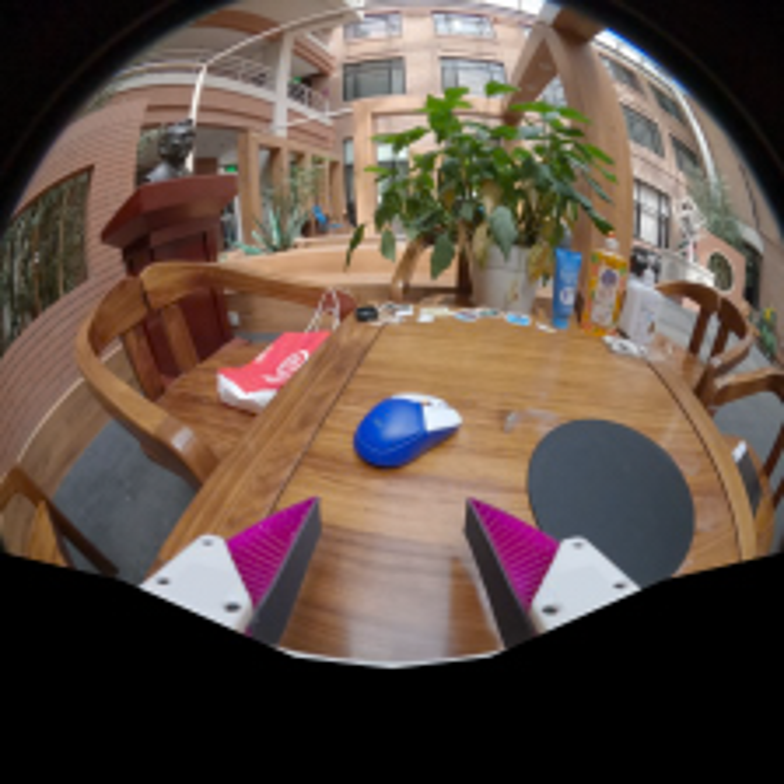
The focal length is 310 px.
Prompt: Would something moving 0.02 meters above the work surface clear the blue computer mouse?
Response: no

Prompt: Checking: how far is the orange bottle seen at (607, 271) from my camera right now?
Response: roughly 0.441 meters

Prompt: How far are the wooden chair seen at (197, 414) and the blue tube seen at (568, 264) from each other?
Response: roughly 0.850 meters

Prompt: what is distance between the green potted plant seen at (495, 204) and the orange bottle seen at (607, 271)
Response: roughly 0.492 meters

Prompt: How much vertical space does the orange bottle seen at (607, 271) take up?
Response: roughly 0.169 meters

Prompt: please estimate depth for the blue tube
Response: roughly 0.474 meters

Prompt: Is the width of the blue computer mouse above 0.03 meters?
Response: yes

